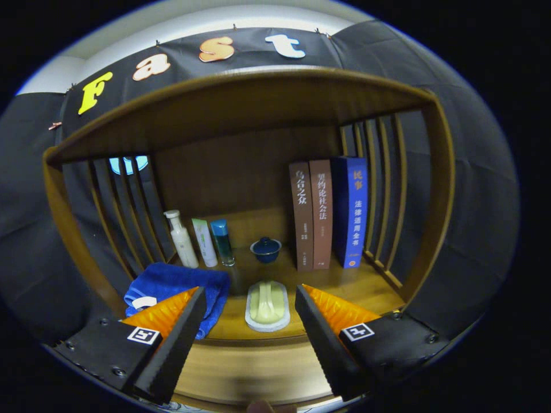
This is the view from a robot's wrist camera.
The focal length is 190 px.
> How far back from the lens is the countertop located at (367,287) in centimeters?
31.8
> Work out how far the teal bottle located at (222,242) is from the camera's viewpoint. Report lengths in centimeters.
42.7
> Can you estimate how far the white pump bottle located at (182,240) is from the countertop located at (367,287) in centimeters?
44.1
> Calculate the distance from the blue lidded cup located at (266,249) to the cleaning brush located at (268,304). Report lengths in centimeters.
19.1
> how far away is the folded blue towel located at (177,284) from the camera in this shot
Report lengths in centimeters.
29.2
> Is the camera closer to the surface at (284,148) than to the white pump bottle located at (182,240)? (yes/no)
no
